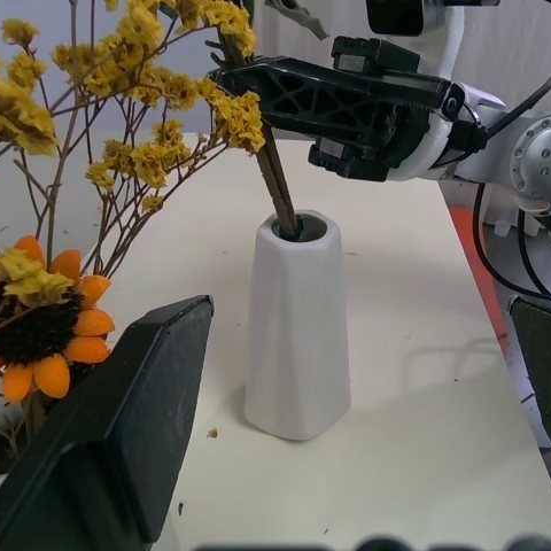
The tapered vase measures 6 centimetres across.
